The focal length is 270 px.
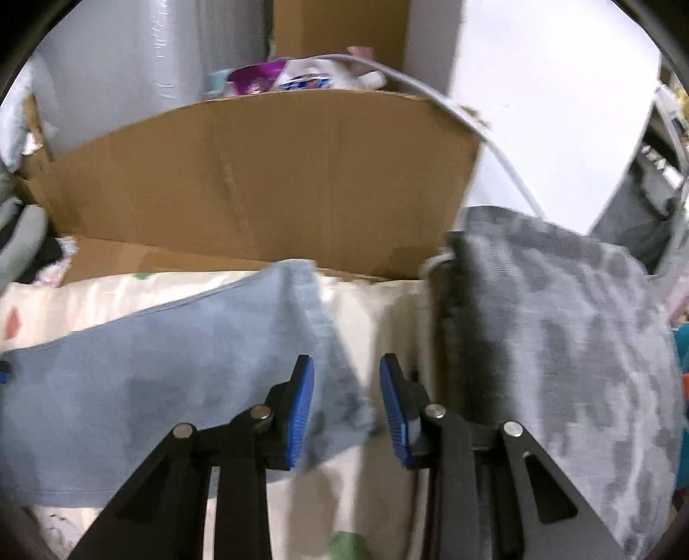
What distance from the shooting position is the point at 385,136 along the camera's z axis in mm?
178

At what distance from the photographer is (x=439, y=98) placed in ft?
0.456

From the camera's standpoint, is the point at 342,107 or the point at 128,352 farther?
the point at 128,352

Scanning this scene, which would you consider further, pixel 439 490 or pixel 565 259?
pixel 565 259

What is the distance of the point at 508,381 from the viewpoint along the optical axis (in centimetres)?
9.5

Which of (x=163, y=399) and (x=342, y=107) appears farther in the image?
(x=163, y=399)

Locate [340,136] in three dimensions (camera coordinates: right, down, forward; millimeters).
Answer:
(-6, -125, 185)

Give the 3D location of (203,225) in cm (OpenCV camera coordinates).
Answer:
(-18.0, -8.5, 28.9)

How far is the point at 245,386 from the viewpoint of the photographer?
0.740ft

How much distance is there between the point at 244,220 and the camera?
27.6cm

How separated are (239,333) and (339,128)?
21.4 cm

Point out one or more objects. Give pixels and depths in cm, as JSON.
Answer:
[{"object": "grey mottled garment", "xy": [560, 345], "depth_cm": 10.4}, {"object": "cardboard box wall", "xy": [258, 180], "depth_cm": 23.1}, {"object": "jeans", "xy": [172, 365], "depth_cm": 22.9}]

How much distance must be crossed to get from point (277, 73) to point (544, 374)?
327mm

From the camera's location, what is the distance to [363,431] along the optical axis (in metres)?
0.203

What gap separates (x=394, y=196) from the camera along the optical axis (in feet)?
0.732

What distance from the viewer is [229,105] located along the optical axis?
0.169m

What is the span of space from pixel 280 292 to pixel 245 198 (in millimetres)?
107

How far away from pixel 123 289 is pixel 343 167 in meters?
0.348
